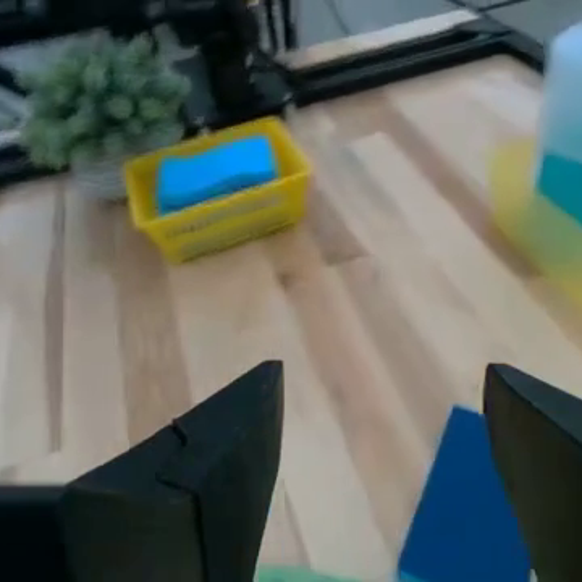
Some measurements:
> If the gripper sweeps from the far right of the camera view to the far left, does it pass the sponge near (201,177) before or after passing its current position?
after
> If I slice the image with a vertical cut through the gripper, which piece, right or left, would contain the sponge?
left
